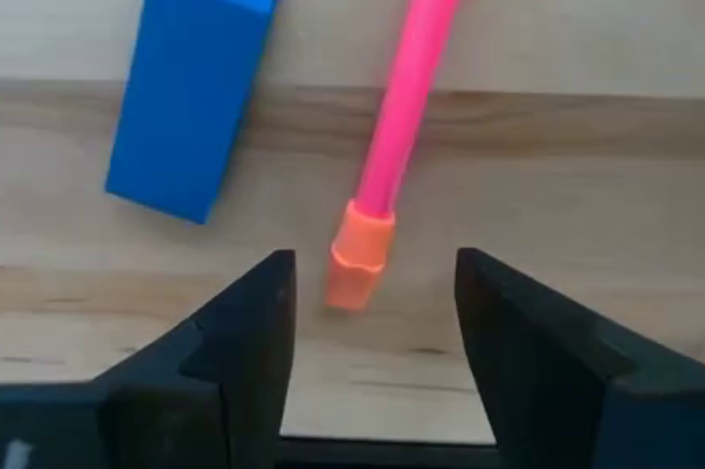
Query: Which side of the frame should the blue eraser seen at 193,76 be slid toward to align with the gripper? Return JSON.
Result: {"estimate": "right"}
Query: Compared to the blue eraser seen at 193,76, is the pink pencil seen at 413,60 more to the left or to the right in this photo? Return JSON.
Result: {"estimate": "right"}
